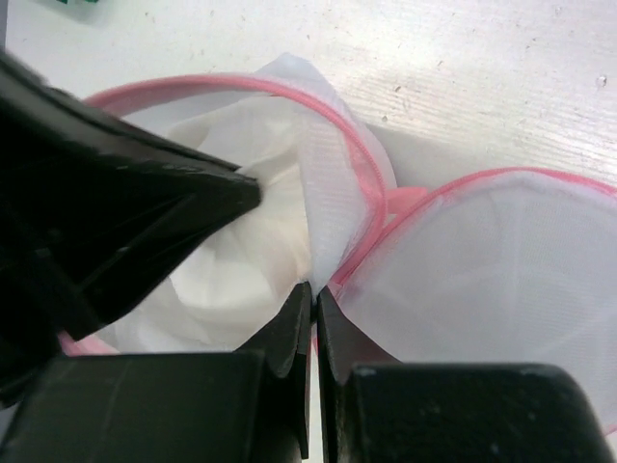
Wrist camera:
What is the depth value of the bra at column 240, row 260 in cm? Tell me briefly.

Depth: 18.3 cm.

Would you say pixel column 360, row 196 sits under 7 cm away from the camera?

no

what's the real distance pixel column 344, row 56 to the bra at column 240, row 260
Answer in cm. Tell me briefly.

roughly 15.2 cm

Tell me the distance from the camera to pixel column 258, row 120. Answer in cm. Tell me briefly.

About 16.6 cm.

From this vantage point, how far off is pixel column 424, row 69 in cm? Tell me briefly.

Somewhere near 21.9 cm.

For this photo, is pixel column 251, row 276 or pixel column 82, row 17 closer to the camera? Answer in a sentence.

Pixel column 251, row 276 is closer to the camera.

